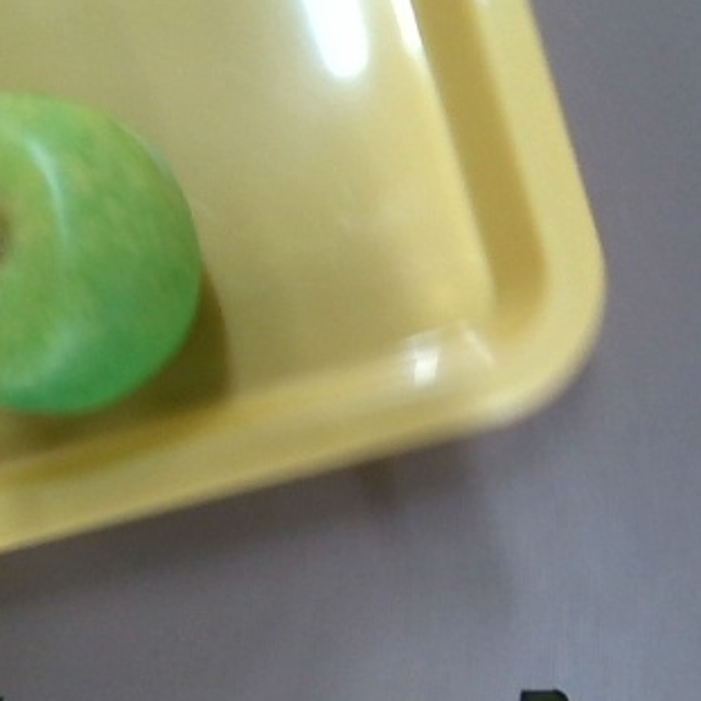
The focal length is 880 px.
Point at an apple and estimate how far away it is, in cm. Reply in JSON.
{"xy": [28, 251], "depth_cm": 18.6}
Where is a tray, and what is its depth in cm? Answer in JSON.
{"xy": [341, 116], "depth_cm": 25.4}
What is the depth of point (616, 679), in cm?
24.3
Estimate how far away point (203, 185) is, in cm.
25.6
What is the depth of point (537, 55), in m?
0.223
